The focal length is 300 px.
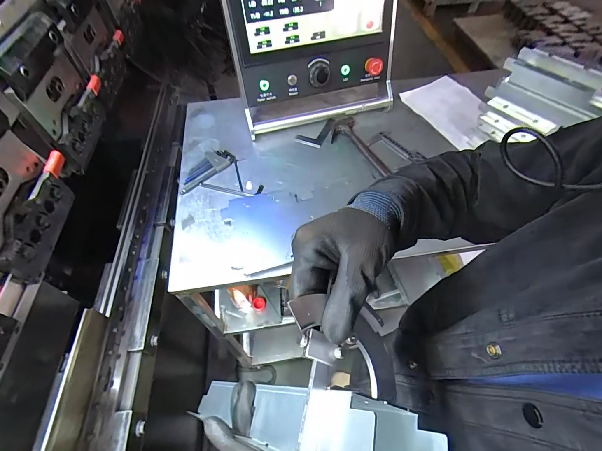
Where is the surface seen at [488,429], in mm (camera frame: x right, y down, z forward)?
(154, 167, 248)

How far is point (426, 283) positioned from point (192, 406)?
42.76 inches

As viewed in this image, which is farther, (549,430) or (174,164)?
(174,164)

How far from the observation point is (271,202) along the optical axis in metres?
0.718

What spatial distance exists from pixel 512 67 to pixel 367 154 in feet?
1.151

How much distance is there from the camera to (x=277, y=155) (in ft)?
2.788

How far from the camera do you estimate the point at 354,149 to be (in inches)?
32.66

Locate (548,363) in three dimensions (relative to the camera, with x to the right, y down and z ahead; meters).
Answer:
(0.159, 0.089, 0.195)

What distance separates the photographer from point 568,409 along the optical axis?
0.617 feet

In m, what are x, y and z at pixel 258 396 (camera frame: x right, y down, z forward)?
(-0.044, 0.176, 0.312)

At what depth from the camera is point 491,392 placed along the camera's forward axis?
253 millimetres

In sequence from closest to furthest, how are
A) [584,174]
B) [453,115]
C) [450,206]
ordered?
[584,174] < [450,206] < [453,115]

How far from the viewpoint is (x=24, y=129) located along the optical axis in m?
0.417

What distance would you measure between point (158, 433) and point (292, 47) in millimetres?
1438

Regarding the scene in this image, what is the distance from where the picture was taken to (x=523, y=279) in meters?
0.252

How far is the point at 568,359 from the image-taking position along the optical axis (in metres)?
0.189

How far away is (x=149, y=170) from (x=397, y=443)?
800mm

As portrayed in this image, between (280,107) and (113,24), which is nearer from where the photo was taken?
(113,24)

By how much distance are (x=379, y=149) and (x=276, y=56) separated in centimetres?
35.6

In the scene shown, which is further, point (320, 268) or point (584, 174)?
point (584, 174)

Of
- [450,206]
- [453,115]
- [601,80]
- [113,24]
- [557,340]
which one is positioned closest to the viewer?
[557,340]

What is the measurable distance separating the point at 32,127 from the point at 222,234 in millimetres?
369

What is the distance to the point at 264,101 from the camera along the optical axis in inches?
32.70
